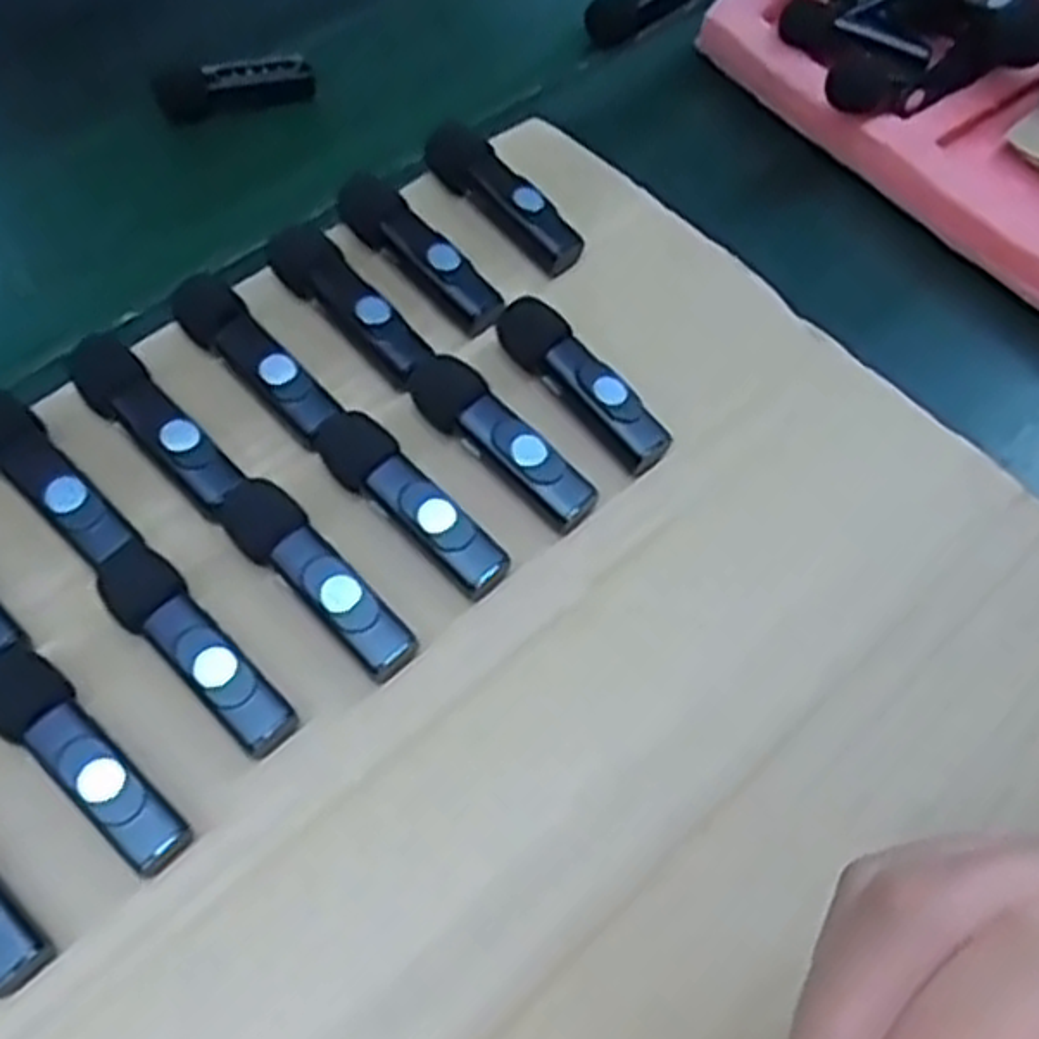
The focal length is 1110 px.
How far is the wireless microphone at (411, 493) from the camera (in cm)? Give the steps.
Edges: (327, 420), (494, 586)
Actual size across the view ≈ 6.5 cm
Size in the image = √((494 − 327)² + (586 − 420)²) = 235 px
Distance from the camera = focal length × actual size ÷ size in the image = 1110 × 6.5 ÷ 235 = 30.7 cm
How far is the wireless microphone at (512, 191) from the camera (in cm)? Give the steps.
Edges: (433, 132), (573, 263)
Actual size across the view ≈ 6.3 cm
Size in the image = √((573 − 433)² + (263 − 132)²) = 192 px
Distance from the camera = focal length × actual size ÷ size in the image = 1110 × 6.3 ÷ 192 = 36.4 cm
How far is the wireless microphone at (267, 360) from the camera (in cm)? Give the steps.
Edges: (182, 283), (323, 424)
Actual size across the view ≈ 5.9 cm
Size in the image = √((323 − 182)² + (424 − 283)²) = 199 px
Distance from the camera = focal length × actual size ÷ size in the image = 1110 × 5.9 ÷ 199 = 32.9 cm
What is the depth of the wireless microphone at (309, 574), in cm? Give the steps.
Edges: (232, 488), (408, 663)
Actual size across the view ≈ 6.6 cm
Size in the image = √((408 − 232)² + (663 − 488)²) = 248 px
Distance from the camera = focal length × actual size ÷ size in the image = 1110 × 6.6 ÷ 248 = 29.5 cm
